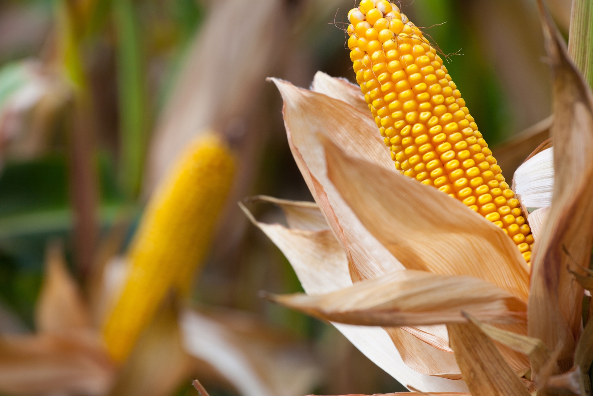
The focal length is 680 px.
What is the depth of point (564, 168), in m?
0.365
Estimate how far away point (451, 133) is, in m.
0.470
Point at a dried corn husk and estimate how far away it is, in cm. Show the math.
Position in the image: (566, 205)
Edges: (542, 5), (560, 358)
Size in the image = √((560 − 542)² + (358 − 5)²) = 353 px
True size ≈ 19.5 cm
Distance = focal length × true size / size in the image = 680 × 19.5 / 353 = 37.6 cm
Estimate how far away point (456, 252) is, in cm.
43.6
